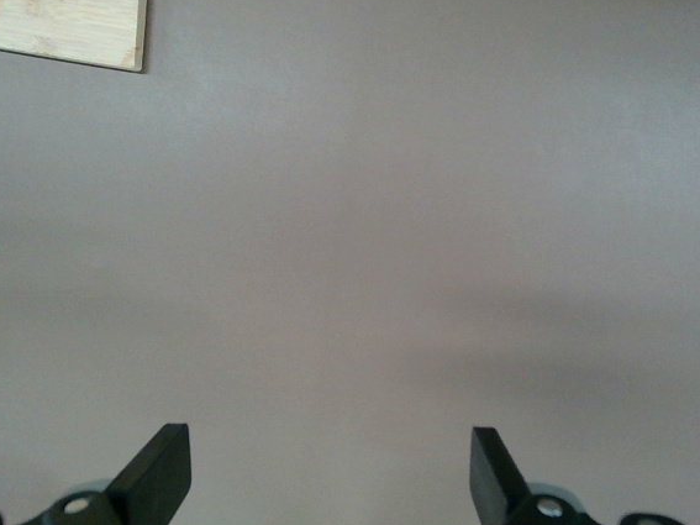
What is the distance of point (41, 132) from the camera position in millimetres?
554

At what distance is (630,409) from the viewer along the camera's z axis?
0.575 m

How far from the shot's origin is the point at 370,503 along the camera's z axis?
0.626m

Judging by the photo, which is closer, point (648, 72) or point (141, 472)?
point (141, 472)

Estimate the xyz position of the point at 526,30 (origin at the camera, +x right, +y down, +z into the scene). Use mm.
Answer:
(187, -246, 497)

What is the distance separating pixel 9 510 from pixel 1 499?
0.019m

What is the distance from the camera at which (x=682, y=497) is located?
1.947ft

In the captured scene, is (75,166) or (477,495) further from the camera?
(75,166)

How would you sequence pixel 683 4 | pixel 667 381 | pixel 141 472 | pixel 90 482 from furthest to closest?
pixel 90 482 → pixel 667 381 → pixel 683 4 → pixel 141 472

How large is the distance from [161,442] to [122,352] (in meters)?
0.524

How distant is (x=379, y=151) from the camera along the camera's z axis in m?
0.533

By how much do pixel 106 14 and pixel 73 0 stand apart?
1.46 inches

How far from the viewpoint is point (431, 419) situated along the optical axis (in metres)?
0.595

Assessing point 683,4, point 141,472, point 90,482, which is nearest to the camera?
point 141,472

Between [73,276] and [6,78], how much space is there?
0.761 ft

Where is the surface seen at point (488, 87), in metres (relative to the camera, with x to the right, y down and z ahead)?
(0.150, -0.190, 0.511)

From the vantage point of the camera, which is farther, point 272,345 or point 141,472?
point 272,345

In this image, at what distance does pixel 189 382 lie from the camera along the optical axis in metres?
0.607

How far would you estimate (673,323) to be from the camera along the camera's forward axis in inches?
21.65

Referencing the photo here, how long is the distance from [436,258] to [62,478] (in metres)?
0.575

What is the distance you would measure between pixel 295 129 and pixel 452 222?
206mm

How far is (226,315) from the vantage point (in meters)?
0.585

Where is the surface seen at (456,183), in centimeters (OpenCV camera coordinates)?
(12.0, -8.9, 53.5)
